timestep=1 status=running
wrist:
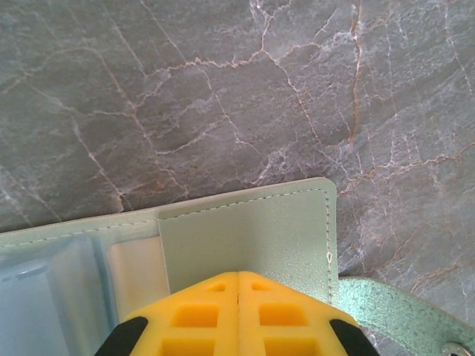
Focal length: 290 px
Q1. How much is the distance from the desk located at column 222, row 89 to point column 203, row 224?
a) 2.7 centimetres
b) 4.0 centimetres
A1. b

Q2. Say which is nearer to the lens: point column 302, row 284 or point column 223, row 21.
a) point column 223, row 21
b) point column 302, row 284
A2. a

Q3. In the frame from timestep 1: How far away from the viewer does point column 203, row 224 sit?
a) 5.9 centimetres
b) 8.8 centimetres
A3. b

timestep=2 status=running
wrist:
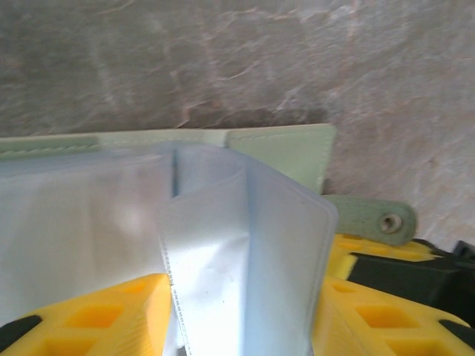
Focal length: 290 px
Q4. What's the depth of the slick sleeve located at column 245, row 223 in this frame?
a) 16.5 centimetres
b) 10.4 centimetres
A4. b

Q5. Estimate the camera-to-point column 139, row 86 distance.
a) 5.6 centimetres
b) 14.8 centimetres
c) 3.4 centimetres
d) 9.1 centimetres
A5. d

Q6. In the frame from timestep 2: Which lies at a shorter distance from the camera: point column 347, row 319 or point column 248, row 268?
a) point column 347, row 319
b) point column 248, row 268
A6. a

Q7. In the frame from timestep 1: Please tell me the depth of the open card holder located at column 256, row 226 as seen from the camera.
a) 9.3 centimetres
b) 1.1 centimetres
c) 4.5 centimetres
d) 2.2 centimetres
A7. a

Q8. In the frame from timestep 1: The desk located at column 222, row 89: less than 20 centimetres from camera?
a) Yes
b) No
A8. a

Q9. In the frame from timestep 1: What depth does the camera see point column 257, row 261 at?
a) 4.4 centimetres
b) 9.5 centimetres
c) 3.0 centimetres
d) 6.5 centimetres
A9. b

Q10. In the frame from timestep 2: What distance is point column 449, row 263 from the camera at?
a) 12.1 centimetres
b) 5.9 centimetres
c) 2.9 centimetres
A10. a

